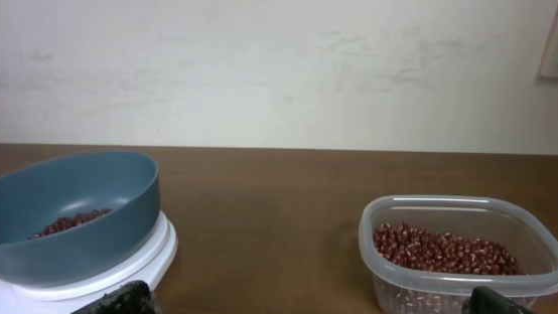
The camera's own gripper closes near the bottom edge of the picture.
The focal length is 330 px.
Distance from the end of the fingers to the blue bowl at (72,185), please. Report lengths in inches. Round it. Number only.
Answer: 15
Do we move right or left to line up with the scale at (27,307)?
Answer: left
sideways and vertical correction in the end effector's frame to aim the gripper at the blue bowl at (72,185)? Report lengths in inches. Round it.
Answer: left: 11, down: 3
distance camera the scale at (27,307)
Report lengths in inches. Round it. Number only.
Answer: 11
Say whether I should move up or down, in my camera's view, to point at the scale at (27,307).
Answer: down
